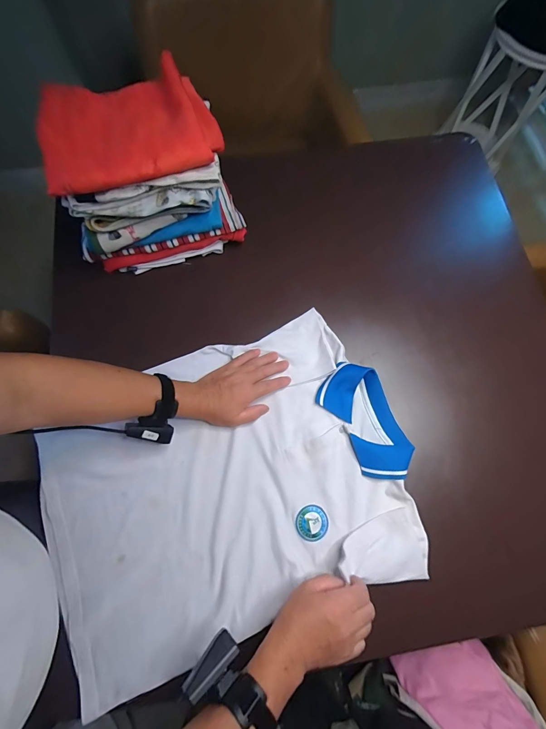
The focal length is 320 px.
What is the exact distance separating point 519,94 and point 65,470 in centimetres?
250.1

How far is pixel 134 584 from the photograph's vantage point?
0.498m

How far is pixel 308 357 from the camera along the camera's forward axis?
0.597 metres

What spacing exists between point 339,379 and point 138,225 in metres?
0.438

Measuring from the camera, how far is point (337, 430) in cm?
56.1

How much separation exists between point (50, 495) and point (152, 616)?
0.251 meters

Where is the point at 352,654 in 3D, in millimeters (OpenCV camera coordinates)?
(101, 371, 415)

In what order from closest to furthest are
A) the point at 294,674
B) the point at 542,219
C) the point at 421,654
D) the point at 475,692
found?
1. the point at 294,674
2. the point at 475,692
3. the point at 421,654
4. the point at 542,219

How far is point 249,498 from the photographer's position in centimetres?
53.2

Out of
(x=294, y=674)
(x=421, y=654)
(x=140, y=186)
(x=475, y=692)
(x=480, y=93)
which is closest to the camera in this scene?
(x=294, y=674)

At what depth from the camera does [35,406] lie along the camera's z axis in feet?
1.219

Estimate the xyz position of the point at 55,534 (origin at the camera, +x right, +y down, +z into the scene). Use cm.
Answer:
(-35.0, 27.3, 52.1)

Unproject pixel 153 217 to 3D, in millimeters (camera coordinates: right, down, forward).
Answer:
(-202, -248, 546)

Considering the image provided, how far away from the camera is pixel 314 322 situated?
24.01 inches

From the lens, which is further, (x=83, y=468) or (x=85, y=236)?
(x=85, y=236)

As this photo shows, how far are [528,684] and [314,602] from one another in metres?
0.564

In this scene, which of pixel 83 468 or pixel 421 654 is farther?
pixel 421 654

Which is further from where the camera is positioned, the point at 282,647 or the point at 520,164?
the point at 520,164

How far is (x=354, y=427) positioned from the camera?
0.564 metres

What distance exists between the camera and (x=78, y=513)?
1.719 ft

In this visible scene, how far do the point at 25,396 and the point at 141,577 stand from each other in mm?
333

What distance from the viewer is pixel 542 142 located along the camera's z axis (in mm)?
1708

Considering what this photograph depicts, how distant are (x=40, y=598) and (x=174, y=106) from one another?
657 millimetres
